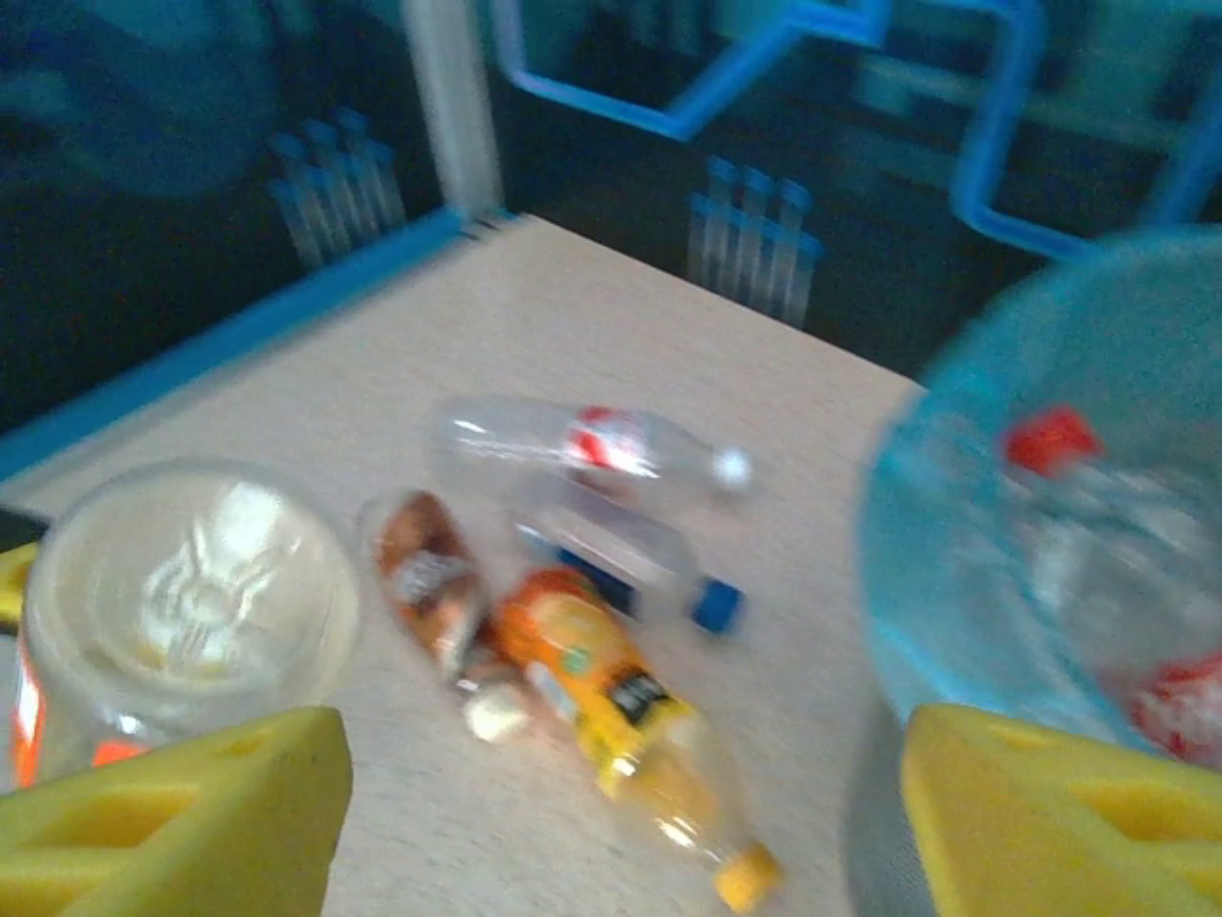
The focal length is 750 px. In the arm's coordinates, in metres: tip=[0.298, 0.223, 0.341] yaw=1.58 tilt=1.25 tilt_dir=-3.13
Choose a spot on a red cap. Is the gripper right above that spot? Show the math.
Red cap: at (1054, 438)
Where the gripper would land: below the image
Gap right in the image: about 0.138 m
Gap up in the image: about 0.134 m
Image right, in the arm's axes = (cos(yaw), sin(yaw)) = (cos(1.58), sin(1.58)) = (-0.009, 1.000)
Image up, in the arm's axes = (-sin(yaw), cos(yaw)) = (-1.000, -0.009)
Move = gap right * image right + gap up * image up = 0.138 * (-0.009, 1.000) + 0.134 * (-1.000, -0.009) = (-0.135, 0.137) m
Target = tip + move = (0.298, 0.223) + (-0.135, 0.137) = (0.163, 0.360) m
Length of the move = sqrt((-0.135)^2 + 0.137^2) = 0.192 m
Lined up (within 0.02 m)? 0.192 >= 0.02, so no
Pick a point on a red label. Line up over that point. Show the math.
Red label: at (1177, 707)
Where the gripper would land: below the image
Gap right in the image: about 0.160 m
Gap up in the image: about 0.061 m
Image right, in the arm's axes = (cos(yaw), sin(yaw)) = (cos(1.58), sin(1.58)) = (-0.009, 1.000)
Image up, in the arm's axes = (-sin(yaw), cos(yaw)) = (-1.000, -0.009)
Move = gap right * image right + gap up * image up = 0.160 * (-0.009, 1.000) + 0.061 * (-1.000, -0.009) = (-0.062, 0.159) m
Target = tip + move = (0.298, 0.223) + (-0.062, 0.159) = (0.236, 0.382) m
Length of the move = sqrt((-0.062)^2 + 0.159^2) = 0.171 m
Lined up already (within 0.02 m)? 0.171 >= 0.02, so no
